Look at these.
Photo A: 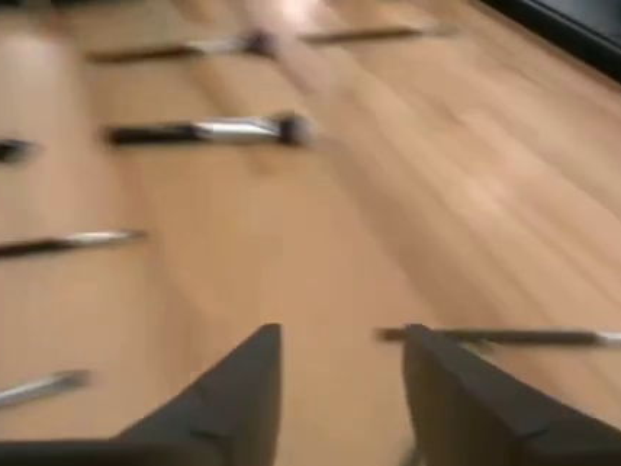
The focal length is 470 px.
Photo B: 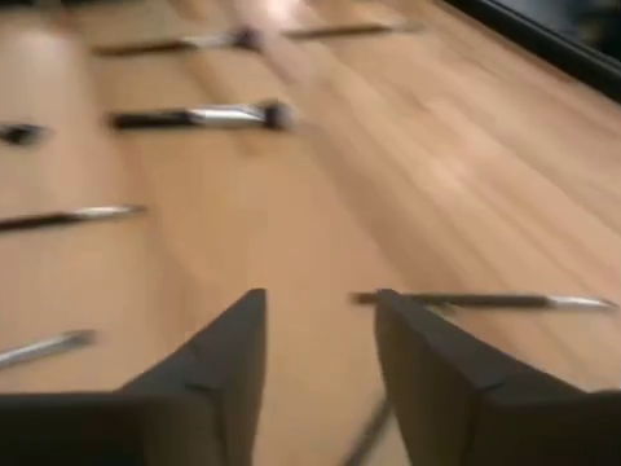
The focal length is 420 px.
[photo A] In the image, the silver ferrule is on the left.
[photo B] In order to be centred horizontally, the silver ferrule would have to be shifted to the right.
